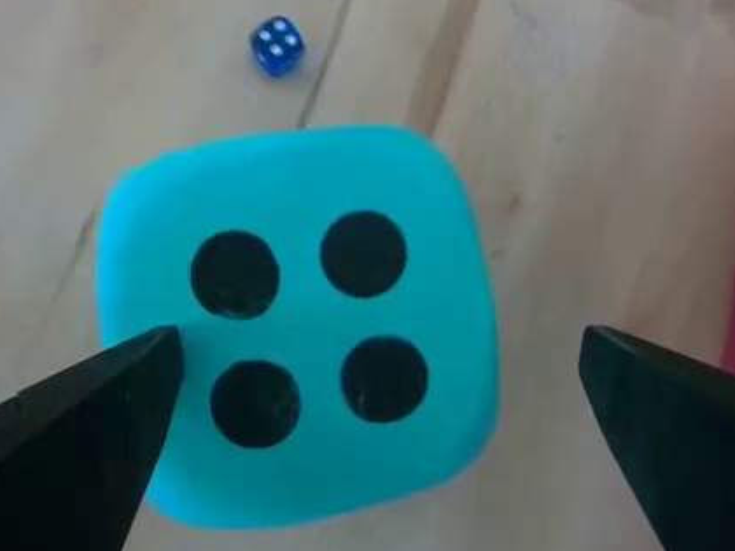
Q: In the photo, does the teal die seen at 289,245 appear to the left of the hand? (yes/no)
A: Yes
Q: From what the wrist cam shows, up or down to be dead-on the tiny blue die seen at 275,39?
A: Move the hand up.
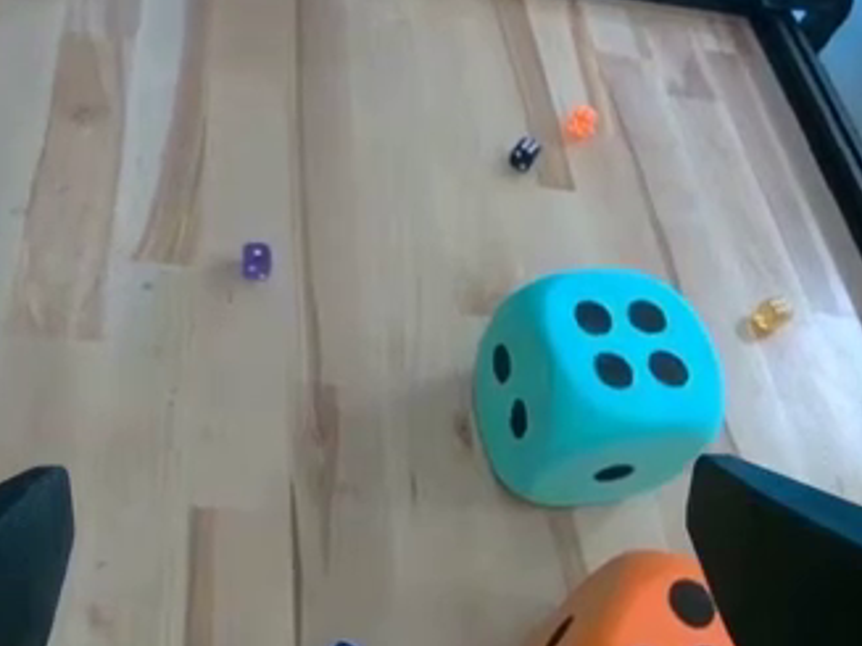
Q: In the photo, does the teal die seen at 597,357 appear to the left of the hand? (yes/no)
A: No
